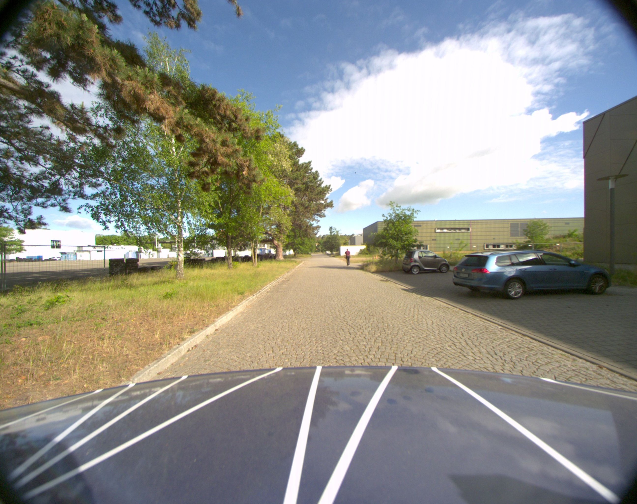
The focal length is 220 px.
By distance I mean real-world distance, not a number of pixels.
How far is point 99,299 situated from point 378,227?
224 ft

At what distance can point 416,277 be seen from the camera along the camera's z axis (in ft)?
44.4

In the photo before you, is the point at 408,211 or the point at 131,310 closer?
the point at 131,310

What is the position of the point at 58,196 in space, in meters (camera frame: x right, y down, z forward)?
(-8.56, -1.91, 7.34)

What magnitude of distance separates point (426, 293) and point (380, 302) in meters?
2.75

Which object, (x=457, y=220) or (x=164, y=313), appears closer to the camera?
(x=164, y=313)

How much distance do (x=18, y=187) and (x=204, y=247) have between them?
11.0m

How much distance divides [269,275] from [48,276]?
59.1ft

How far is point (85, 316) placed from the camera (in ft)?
16.4

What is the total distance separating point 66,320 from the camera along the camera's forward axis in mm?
4142

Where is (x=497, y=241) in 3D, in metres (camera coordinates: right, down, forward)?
(55.38, -3.99, 69.55)

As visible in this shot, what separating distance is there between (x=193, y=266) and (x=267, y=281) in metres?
8.58

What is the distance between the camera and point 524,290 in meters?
6.82

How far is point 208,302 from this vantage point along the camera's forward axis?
245 inches

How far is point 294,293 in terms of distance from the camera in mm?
8969

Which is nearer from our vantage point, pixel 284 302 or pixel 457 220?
pixel 284 302

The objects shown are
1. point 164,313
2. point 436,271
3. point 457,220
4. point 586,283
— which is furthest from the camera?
point 457,220

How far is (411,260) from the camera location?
14348mm

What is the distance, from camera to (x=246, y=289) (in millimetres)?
8243

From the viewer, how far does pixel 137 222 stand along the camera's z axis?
395 inches

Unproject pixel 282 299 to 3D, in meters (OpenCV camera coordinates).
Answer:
(-1.35, 1.62, 8.08)

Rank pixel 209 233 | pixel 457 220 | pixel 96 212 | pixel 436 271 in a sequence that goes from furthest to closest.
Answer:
pixel 457 220 → pixel 209 233 → pixel 436 271 → pixel 96 212

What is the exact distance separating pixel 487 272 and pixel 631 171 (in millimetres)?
15889
